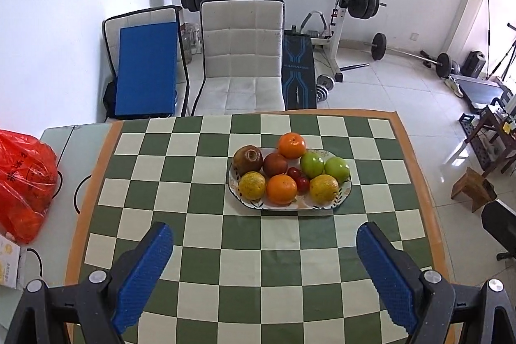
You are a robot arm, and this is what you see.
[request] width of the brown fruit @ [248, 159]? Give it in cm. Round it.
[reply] ~7 centimeters
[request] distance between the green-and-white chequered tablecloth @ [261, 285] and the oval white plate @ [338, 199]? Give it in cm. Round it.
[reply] ~25 centimeters
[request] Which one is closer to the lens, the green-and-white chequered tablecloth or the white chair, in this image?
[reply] The green-and-white chequered tablecloth
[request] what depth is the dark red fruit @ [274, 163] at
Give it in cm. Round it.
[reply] ~54 centimeters
